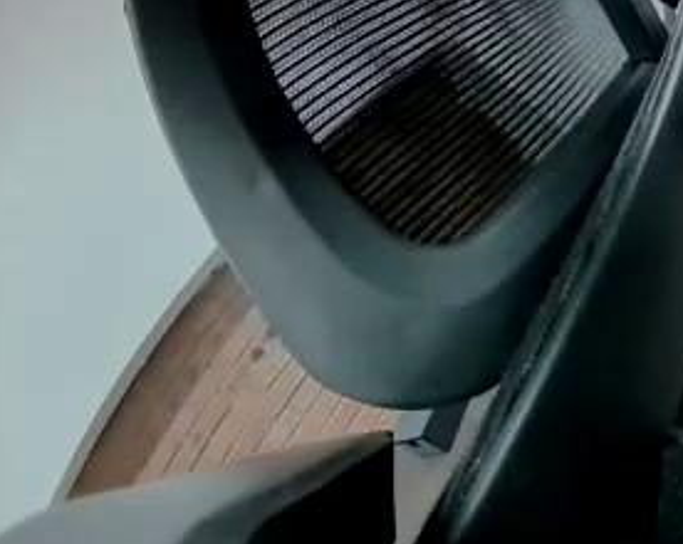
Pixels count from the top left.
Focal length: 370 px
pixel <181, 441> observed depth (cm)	101
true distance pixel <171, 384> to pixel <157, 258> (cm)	32
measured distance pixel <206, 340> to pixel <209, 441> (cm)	26
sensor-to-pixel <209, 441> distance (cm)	101
